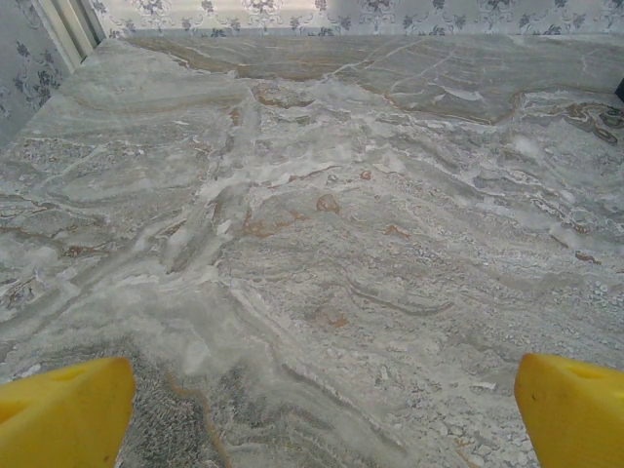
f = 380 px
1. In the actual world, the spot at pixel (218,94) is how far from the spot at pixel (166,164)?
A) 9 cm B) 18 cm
A) 9 cm
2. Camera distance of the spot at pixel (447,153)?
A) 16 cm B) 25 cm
B) 25 cm
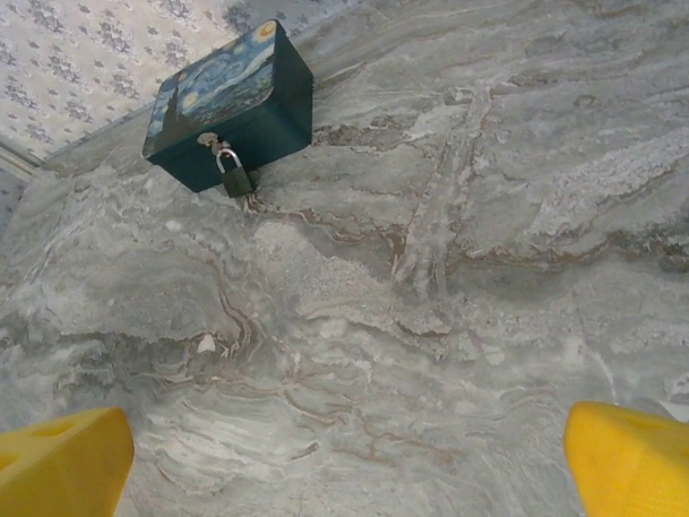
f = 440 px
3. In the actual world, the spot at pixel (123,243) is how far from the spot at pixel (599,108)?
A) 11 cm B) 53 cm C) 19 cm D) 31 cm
B) 53 cm
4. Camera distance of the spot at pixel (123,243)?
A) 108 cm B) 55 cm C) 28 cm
B) 55 cm
